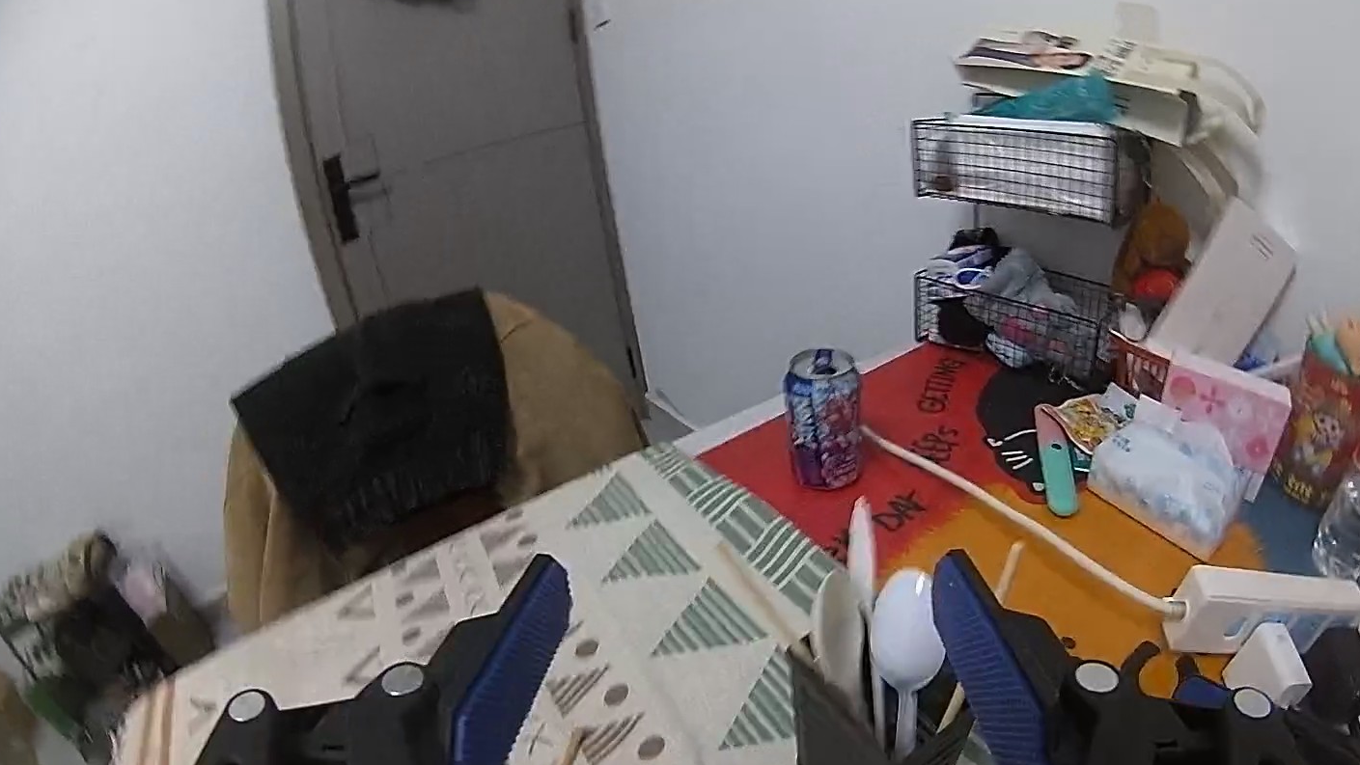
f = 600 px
Depth-wise, of the coat and the tissue pack, the nearer is the tissue pack.
To fit around the soda can, the fingers should spread 6.1 centimeters.
For the patterned tablecloth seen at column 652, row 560 versus the black slotted utensil holder, closer to the camera is the black slotted utensil holder.
At full length, the soda can measures close to 12.3 centimeters.
